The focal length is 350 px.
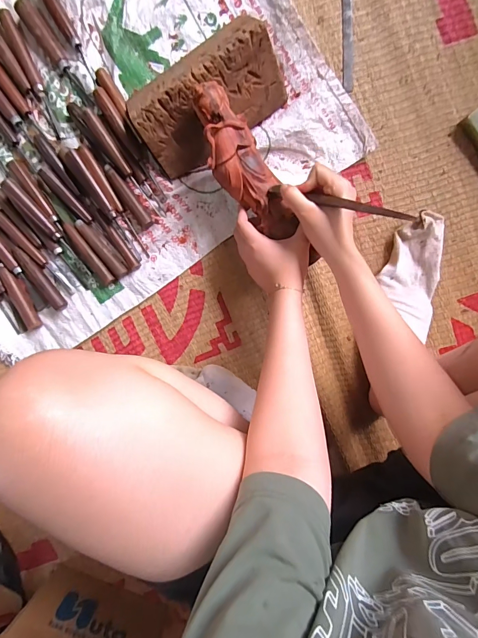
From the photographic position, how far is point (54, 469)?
0.774ft

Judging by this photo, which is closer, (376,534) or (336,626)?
(336,626)

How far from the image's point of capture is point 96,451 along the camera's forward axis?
0.809 feet

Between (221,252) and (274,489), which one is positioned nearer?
(274,489)

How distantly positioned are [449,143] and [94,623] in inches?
36.52

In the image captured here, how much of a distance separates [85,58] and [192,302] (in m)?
0.39

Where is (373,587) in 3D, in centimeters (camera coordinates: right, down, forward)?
(9.6, 19.2, 25.3)

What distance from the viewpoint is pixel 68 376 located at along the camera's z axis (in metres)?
0.26

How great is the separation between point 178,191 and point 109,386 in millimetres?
364

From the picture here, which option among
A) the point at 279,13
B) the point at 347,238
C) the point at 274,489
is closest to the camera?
the point at 274,489

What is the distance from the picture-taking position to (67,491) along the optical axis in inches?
9.53

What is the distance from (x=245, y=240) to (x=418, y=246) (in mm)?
262

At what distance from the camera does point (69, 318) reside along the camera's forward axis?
585 mm

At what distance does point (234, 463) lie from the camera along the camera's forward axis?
0.31 m

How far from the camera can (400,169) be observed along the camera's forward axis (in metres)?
0.52

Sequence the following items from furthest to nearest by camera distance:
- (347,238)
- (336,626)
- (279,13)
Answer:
(279,13), (347,238), (336,626)

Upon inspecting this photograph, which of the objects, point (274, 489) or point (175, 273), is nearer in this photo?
point (274, 489)

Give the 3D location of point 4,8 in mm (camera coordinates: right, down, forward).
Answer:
(-337, -446, 508)

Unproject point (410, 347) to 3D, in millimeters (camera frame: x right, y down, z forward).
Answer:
(170, 29, 349)

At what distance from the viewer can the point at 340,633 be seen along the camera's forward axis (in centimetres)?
21.5

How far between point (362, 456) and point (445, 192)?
433 mm

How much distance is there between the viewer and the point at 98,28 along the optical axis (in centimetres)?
51.5

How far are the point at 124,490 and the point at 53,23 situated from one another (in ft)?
2.13
